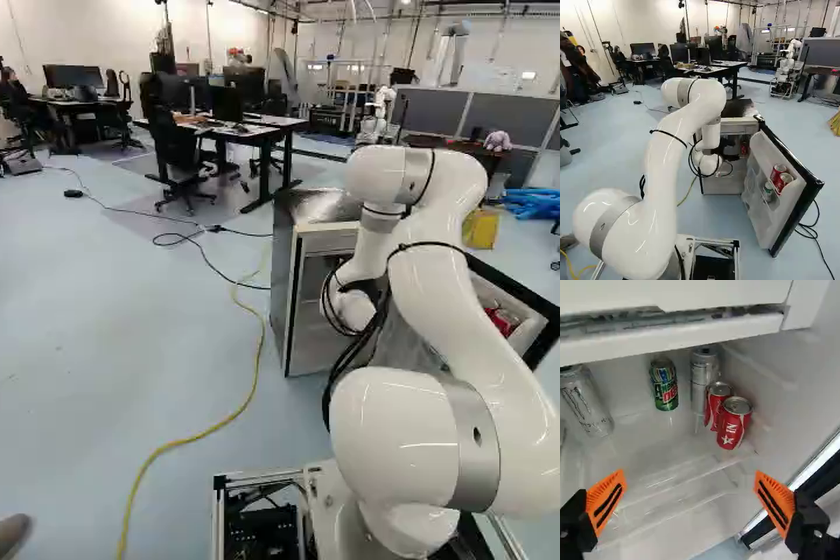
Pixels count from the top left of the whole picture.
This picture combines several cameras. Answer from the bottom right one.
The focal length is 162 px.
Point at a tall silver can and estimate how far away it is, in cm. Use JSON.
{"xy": [703, 375], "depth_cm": 34.8}
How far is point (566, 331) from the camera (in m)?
0.111
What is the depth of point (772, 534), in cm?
40.0
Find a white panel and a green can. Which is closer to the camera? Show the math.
White panel: pixel (630, 342), depth: about 12.7 cm
Green can: pixel (664, 383), depth: about 38.3 cm
Depths: 12.7 < 38.3
Answer: white panel
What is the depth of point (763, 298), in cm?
14.2
